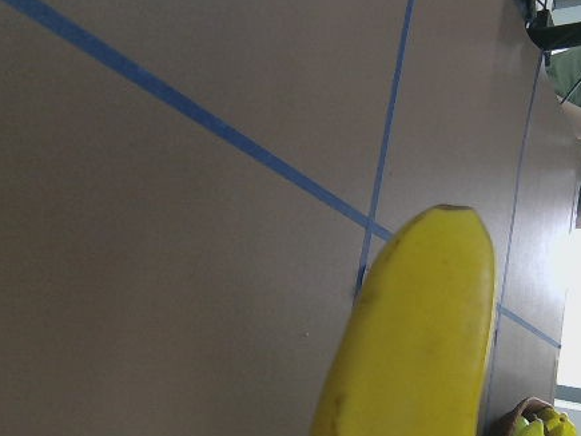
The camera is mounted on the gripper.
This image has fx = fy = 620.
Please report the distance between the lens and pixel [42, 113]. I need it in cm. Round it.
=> roughly 29 cm
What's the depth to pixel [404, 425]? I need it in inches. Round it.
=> roughly 5 in
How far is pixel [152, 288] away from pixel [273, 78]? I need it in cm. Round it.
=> roughly 17 cm
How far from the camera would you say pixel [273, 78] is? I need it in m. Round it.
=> roughly 0.43 m
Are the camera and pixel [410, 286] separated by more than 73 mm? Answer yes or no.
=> yes
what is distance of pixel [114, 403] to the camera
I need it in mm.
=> roughly 328 mm
